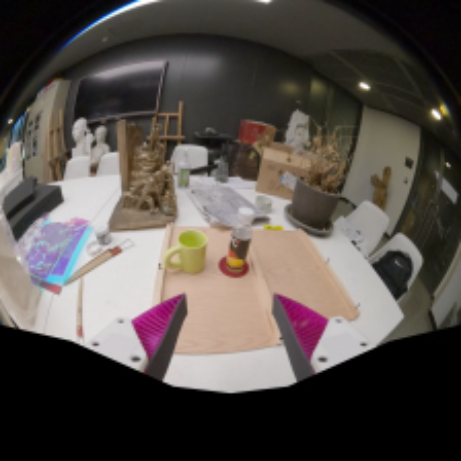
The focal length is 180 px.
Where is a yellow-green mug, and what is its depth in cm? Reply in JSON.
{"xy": [190, 250], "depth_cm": 42.5}
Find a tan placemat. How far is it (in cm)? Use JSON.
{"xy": [225, 313], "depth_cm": 39.2}
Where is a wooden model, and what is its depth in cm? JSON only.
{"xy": [147, 198], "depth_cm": 60.9}
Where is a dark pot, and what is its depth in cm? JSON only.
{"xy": [313, 208], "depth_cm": 71.3}
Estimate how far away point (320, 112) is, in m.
2.342
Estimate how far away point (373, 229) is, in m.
1.209
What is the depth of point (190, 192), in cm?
90.2
